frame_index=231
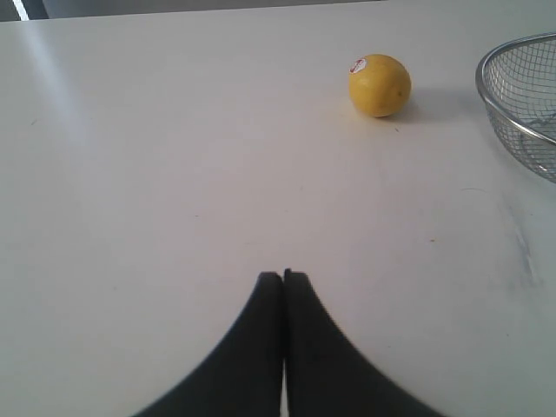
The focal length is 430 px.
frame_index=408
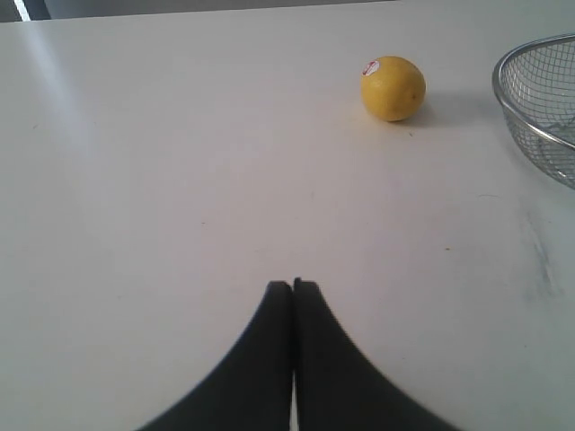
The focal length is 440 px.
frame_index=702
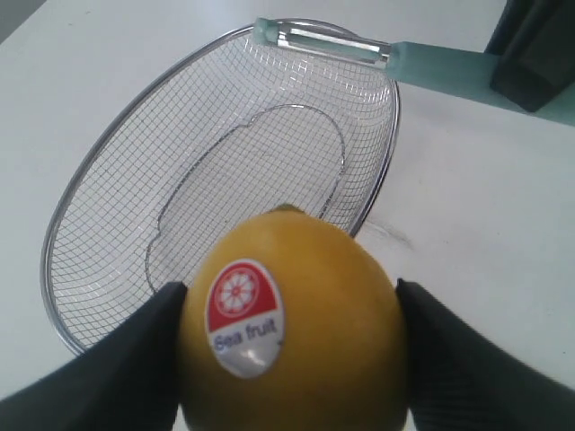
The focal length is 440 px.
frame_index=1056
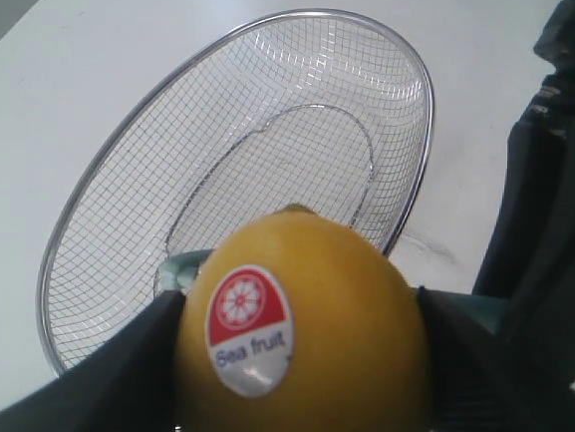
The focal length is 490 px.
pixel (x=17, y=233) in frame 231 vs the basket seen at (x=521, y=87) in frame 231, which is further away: The basket seen at (x=521, y=87) in frame 231.
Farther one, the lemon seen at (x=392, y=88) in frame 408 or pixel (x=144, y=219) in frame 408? The lemon seen at (x=392, y=88) in frame 408.
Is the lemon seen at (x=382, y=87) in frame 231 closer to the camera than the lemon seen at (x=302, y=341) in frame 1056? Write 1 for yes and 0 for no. 0
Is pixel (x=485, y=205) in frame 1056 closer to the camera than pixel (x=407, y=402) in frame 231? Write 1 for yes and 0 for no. 0
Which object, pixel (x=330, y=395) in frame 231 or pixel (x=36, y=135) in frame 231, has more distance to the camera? Pixel (x=36, y=135) in frame 231.
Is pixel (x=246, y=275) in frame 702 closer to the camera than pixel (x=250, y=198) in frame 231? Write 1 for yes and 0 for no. 1
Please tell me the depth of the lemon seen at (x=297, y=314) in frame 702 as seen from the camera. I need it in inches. 3.7 inches.
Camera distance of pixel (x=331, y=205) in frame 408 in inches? 13.1 inches.
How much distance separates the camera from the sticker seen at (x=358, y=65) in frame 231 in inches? 15.7 inches.
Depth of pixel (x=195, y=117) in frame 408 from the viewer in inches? 17.0 inches.
